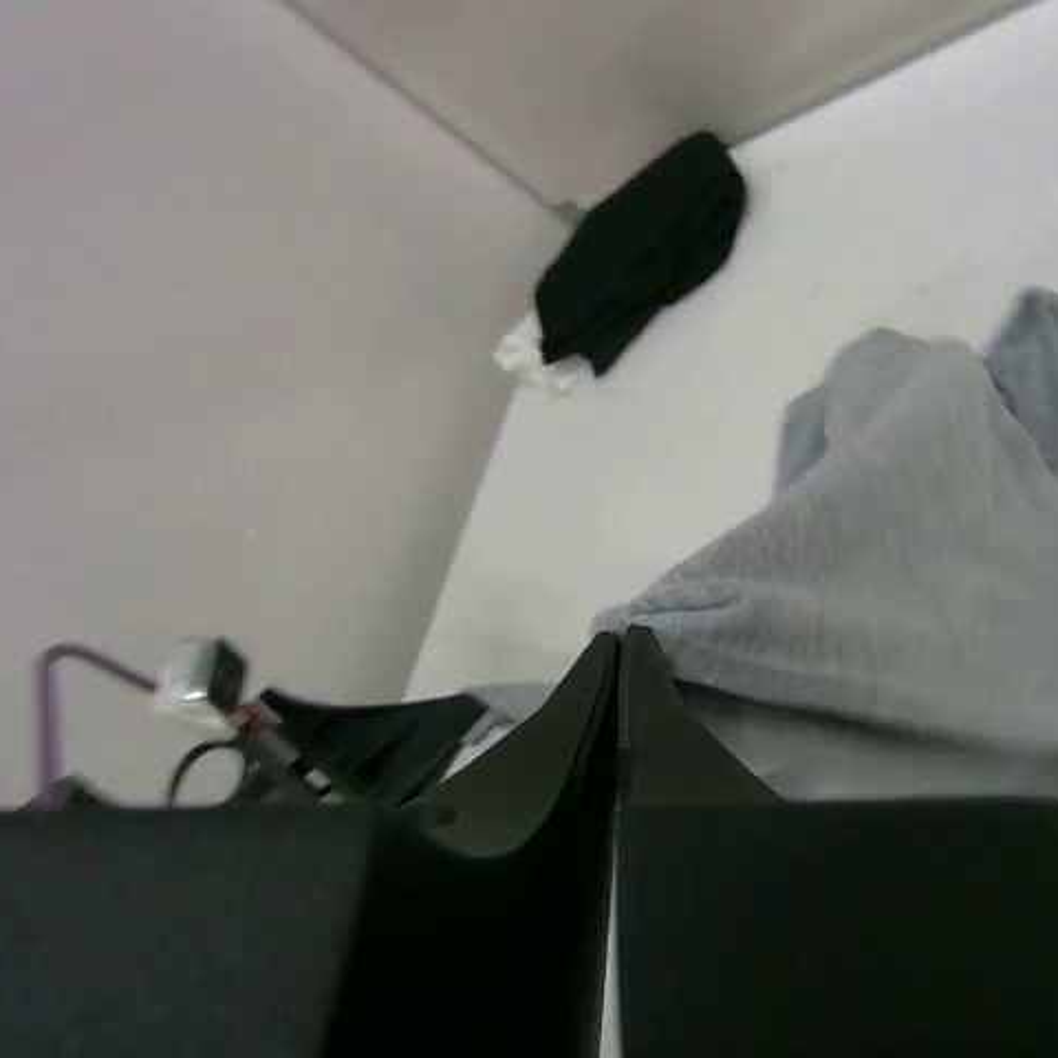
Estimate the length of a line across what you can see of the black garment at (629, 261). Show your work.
True size ≈ 21.7 cm
Edge pixels: (543, 341), (735, 166)
Size in the image = √((735 − 543)² + (341 − 166)²) = 260 px
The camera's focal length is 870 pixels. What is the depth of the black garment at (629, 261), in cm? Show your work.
Depth = focal length × true size / size in the image = 870 × 21.7 / 260 = 72.6 cm
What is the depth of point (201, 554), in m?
0.74
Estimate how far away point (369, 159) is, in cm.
83.2
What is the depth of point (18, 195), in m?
0.65
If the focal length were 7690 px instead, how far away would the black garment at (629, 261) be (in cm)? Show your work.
Depth = focal length × true size / size in the image = 7690 × 21.7 / 260 = 641.8 cm
